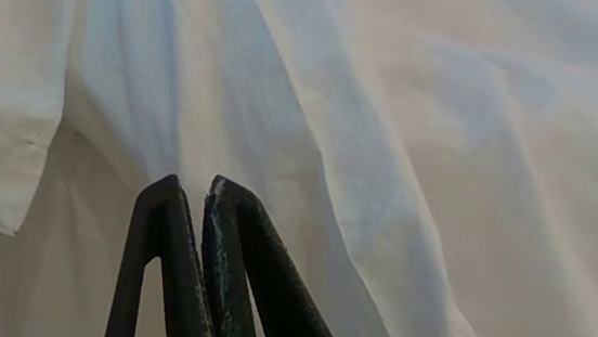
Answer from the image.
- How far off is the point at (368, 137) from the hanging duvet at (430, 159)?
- 29 mm
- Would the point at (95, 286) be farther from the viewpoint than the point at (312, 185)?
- Yes
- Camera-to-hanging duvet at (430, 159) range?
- 294 mm
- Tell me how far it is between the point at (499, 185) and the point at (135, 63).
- 160 mm
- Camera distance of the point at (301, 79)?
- 288 mm
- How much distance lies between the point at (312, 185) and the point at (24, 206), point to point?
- 141 mm
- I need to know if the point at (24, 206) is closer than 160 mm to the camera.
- No
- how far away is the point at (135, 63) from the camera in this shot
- 310 mm
